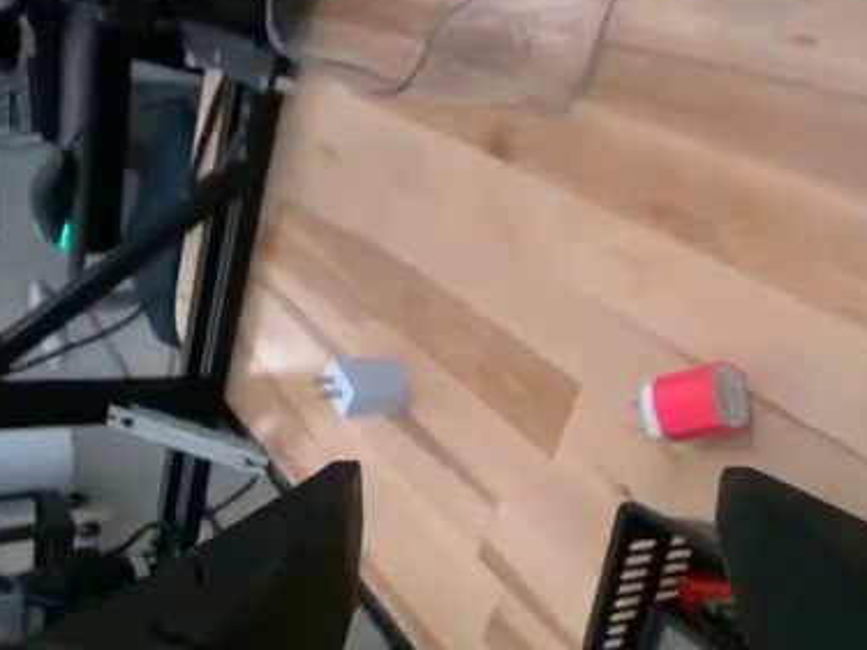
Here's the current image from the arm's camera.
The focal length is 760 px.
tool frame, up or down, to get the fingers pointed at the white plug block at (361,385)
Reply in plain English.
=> In the gripper's own frame, the vertical direction toward the white plug block at (361,385) is down.
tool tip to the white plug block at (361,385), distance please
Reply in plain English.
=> The Euclidean distance from the gripper fingertips to the white plug block at (361,385) is 0.385 meters.
